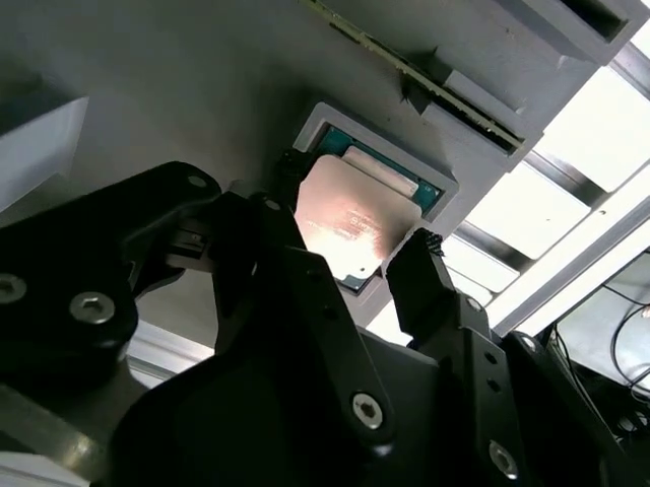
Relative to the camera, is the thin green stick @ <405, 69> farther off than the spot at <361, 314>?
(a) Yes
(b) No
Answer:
b
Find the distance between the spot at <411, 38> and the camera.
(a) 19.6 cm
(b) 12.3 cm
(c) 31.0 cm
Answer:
b
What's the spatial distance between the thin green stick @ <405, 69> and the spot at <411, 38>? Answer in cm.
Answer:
2.1 cm
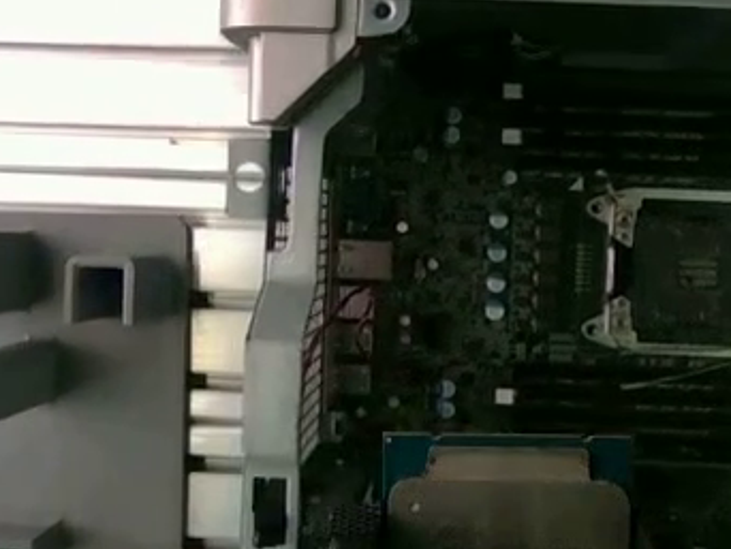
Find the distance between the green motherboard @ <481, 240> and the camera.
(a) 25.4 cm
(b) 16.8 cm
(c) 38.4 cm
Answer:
c
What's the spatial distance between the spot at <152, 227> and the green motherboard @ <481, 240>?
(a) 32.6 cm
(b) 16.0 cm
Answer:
b
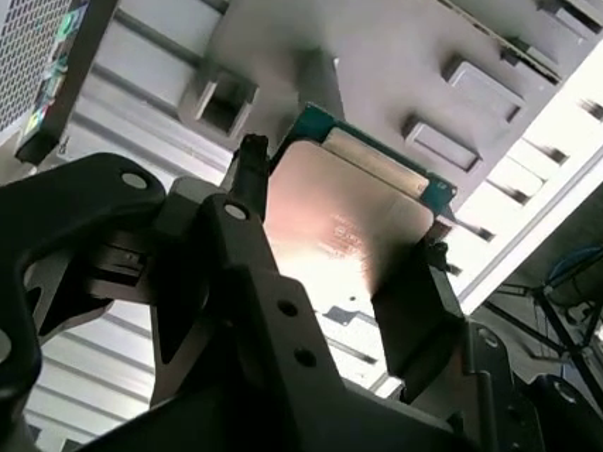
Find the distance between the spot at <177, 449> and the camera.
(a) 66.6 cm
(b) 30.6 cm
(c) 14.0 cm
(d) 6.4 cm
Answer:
d
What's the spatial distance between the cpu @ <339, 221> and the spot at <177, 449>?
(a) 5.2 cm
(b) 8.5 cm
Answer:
b
